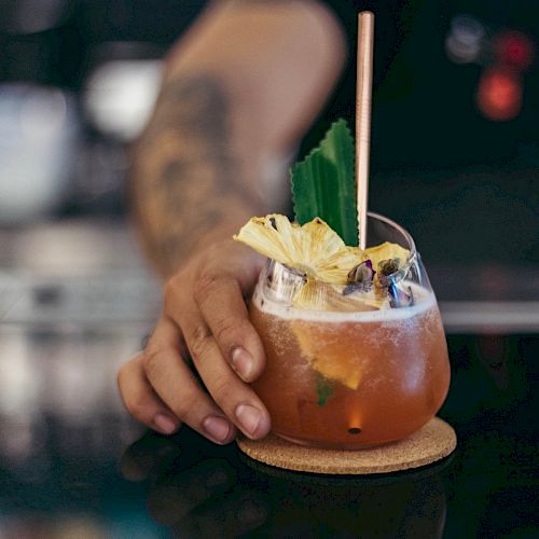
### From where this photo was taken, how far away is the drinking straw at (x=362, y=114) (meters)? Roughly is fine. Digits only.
0.69

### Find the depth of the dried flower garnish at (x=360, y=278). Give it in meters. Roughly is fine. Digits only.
0.67

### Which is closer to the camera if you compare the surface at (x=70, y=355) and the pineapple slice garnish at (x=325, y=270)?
pineapple slice garnish at (x=325, y=270)

